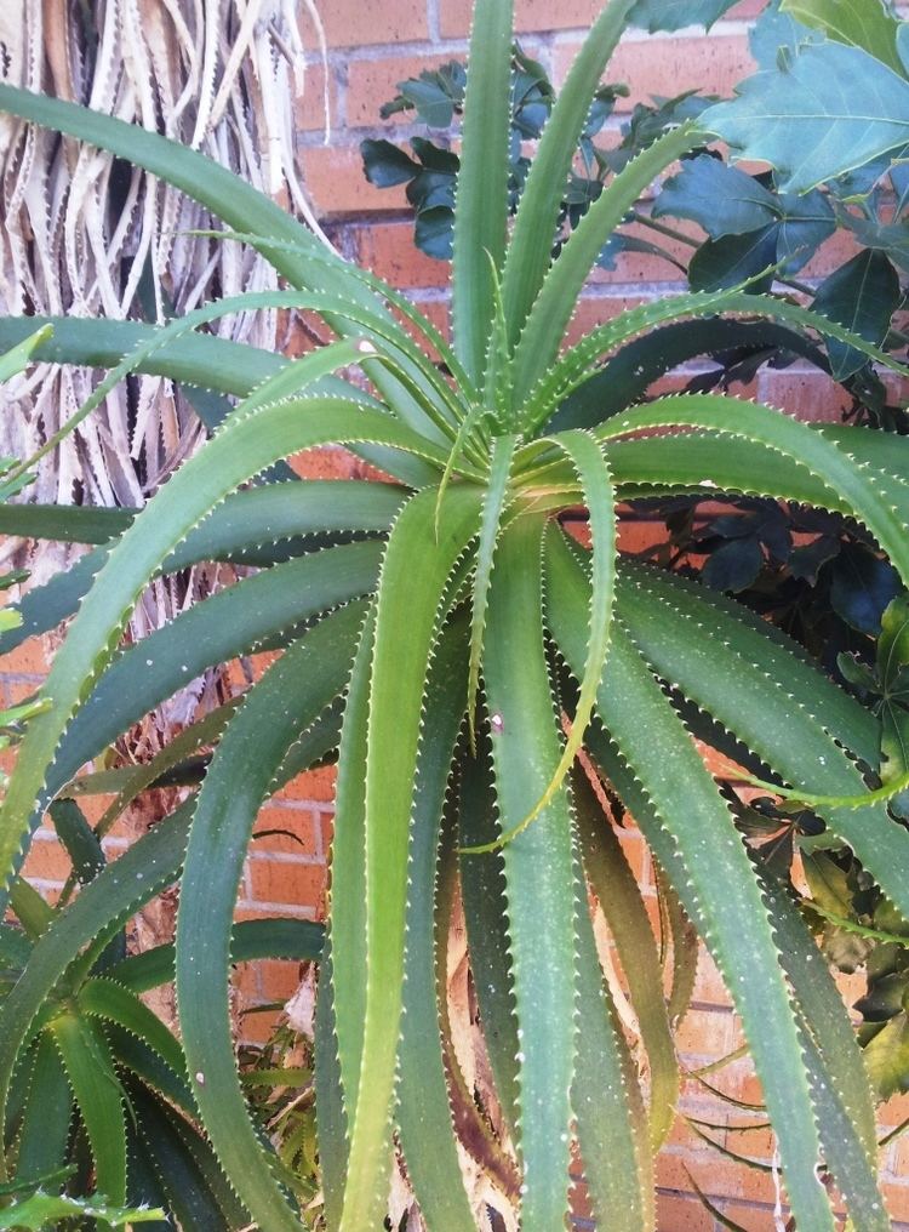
Input: In three-dimensional space, how far apart are the surface at <224, 109> and the green aloe leaf near <353, 888>? Tell me briefly.
Output: Just about 86.9cm.
Input: What's the 3D distance the surface at <730, 849> to the surface at <553, 589>? Tell me briefly.
Output: Just about 27.5cm.
Input: What's the range from the camera to the green aloe leaf near <353, 888>? Tell me briefly.
Output: Roughly 98.6cm.
Input: From where this photo was taken, how far away is the surface at <553, 589>? Tell me briefly.
Output: About 113.5cm.
Input: i need the depth for the surface at <224, 109>
Tell me briefly.
Output: Estimated at 137.3cm.
Input: which of the surface at <125, 249> and the surface at <730, 849> does the camera see from farther away
Tell me briefly.
Output: The surface at <125, 249> is more distant.
